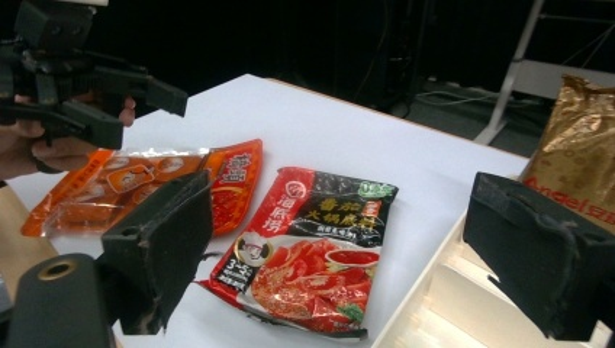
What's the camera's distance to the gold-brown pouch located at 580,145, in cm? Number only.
22.3

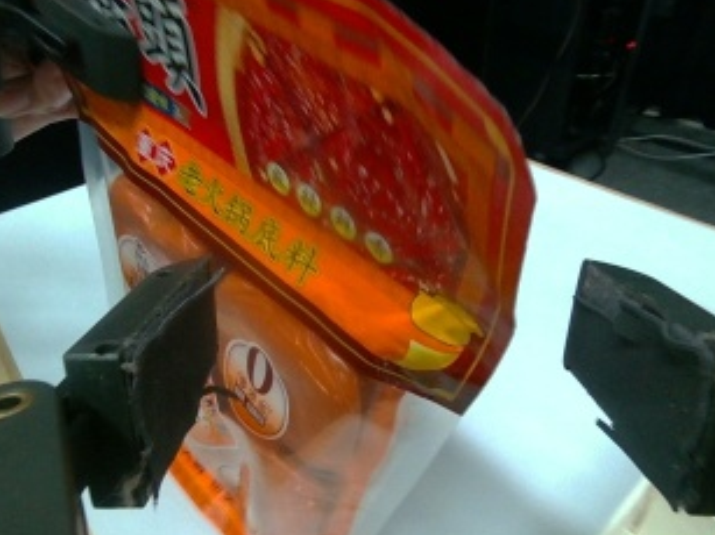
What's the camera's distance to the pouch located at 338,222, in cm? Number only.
13.1

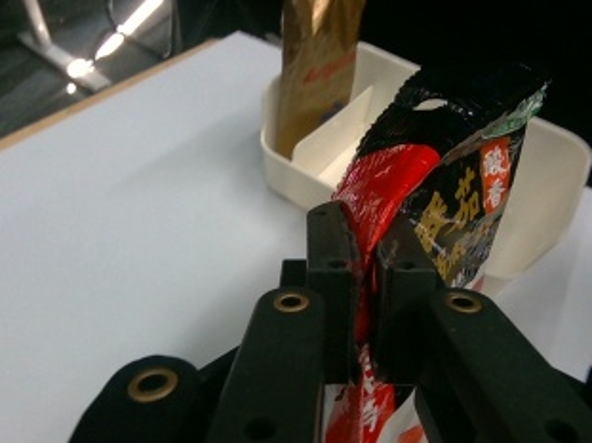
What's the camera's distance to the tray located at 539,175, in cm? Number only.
34.1

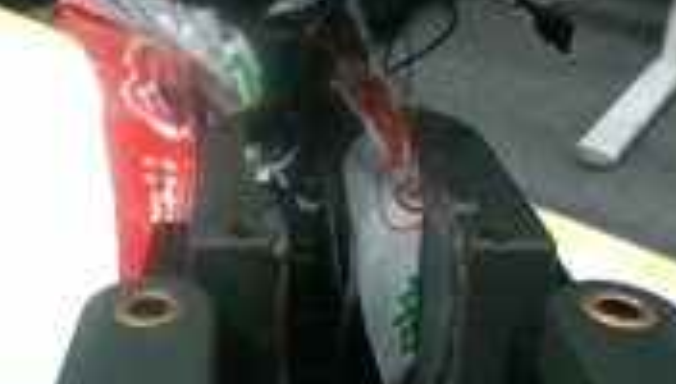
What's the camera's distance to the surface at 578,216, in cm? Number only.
141.8

